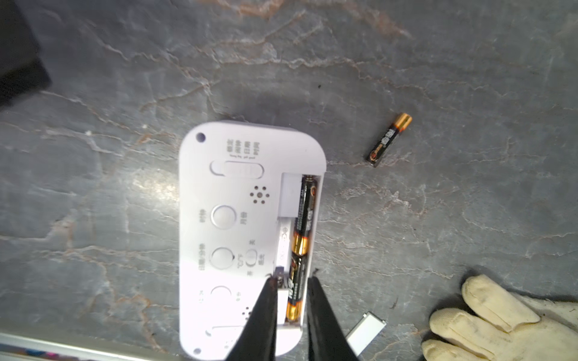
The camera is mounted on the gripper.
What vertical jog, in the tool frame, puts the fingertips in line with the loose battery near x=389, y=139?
Up by 4.2 centimeters.
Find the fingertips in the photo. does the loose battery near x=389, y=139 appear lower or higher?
Higher.
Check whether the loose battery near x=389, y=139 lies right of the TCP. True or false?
true
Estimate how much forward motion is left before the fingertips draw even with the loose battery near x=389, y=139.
About 8.6 centimeters.
